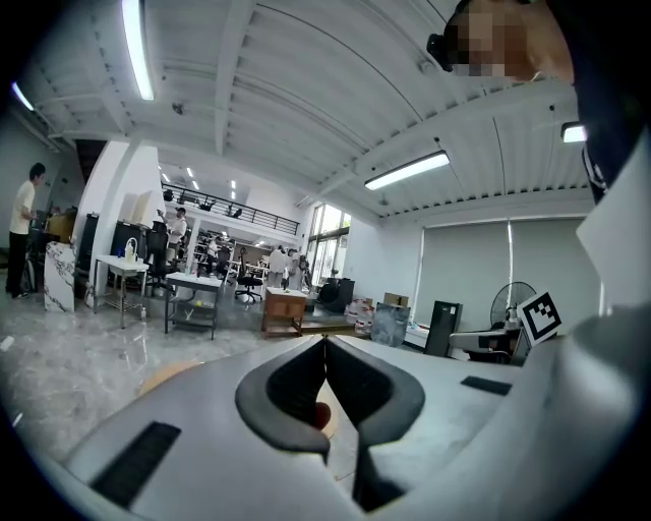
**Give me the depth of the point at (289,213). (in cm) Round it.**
approx. 701 cm

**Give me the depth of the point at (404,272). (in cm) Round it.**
approx. 318 cm

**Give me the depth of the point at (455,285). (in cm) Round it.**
approx. 241 cm

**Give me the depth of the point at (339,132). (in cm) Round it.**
approx. 158 cm

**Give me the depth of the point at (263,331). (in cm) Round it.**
approx. 239 cm

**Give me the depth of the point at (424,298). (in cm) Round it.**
approx. 283 cm

